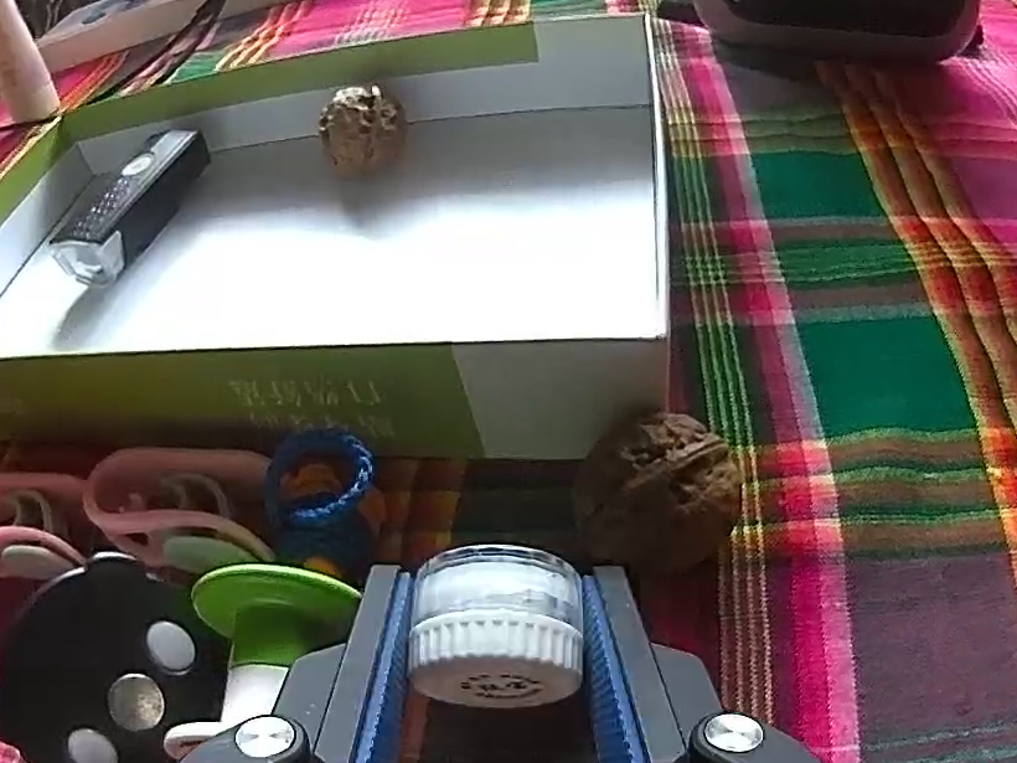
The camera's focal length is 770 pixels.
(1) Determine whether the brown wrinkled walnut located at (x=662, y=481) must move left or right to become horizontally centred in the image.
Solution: Left
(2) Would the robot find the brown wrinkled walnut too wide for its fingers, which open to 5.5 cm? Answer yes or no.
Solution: No
